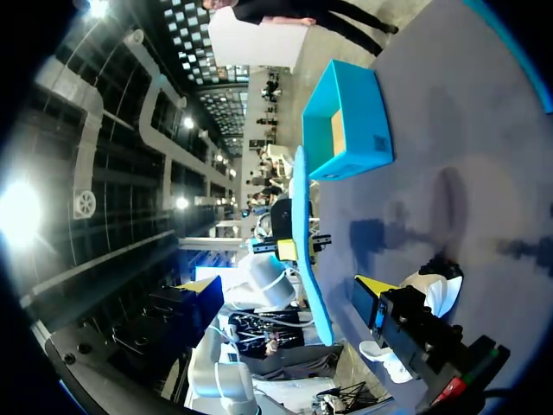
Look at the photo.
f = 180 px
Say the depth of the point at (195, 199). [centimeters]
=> 677.1 centimeters
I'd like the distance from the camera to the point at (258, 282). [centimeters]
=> 44.0 centimeters
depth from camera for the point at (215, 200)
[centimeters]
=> 722.9 centimeters
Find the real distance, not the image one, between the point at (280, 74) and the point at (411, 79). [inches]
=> 279.8 inches
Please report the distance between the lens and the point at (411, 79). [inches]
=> 10.1 inches
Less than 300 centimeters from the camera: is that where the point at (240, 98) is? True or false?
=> false
